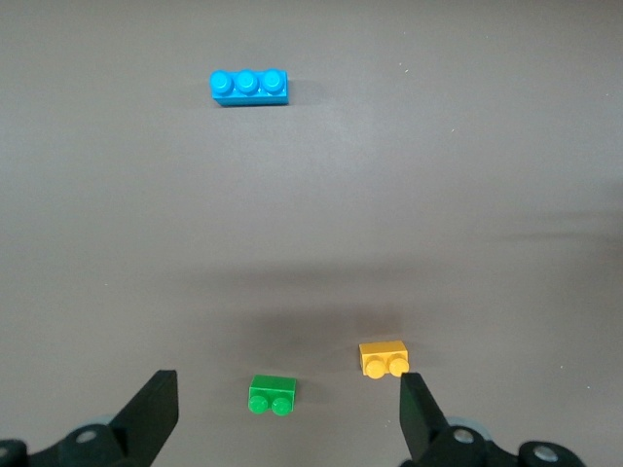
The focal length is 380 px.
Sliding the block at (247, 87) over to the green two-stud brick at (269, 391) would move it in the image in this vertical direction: down.
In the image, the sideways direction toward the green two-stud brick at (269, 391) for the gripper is left.
